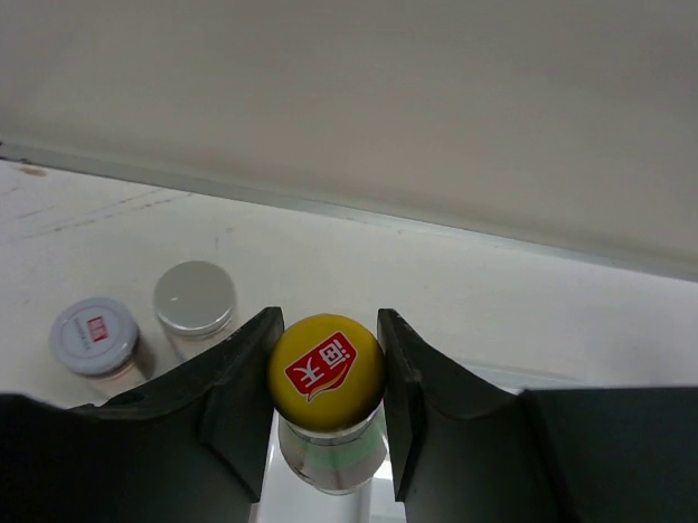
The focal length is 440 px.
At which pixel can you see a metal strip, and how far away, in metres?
(328, 208), 0.571 metres

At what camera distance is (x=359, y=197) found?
578mm

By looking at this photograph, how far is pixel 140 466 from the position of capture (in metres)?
0.053

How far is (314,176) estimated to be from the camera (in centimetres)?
55.1

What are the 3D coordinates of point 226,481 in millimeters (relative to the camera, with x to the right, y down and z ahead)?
(-23, 42, 82)

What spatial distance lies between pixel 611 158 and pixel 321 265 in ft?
1.129

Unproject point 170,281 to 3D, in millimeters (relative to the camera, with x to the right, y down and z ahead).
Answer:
(-131, 14, 316)

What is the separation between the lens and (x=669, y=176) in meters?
0.493

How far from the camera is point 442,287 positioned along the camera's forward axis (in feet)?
1.759

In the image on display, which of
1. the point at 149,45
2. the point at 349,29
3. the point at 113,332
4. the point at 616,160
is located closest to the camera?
the point at 113,332

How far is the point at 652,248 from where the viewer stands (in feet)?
2.008

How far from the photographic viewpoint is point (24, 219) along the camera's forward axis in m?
0.484

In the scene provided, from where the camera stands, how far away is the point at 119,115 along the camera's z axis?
0.492m

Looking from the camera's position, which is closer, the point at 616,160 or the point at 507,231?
the point at 616,160

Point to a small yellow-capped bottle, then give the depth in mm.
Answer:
(326, 371), 114 mm

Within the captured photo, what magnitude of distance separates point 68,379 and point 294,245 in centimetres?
27.1

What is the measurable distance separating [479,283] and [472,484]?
523mm

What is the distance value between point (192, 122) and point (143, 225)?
0.435 ft

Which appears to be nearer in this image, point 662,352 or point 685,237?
point 662,352
